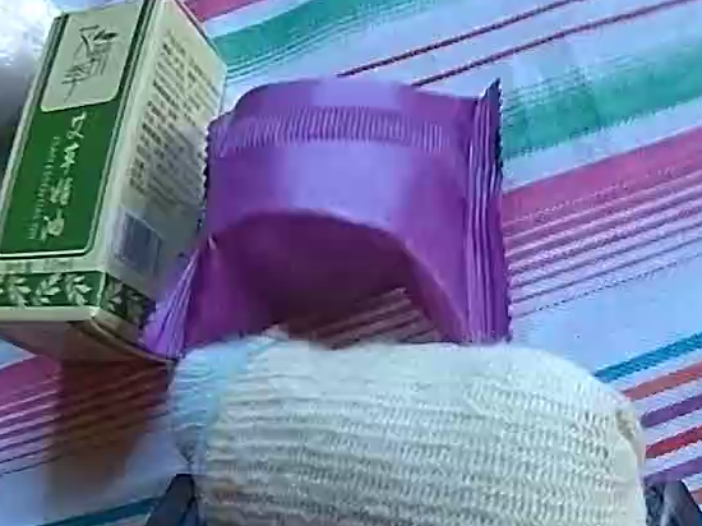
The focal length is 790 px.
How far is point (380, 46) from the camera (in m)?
0.167
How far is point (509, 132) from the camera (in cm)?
15.4
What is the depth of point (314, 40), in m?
0.172
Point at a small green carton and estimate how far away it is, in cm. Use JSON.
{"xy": [101, 194], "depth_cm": 13.4}
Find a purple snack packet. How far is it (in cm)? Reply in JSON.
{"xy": [342, 194], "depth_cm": 11.9}
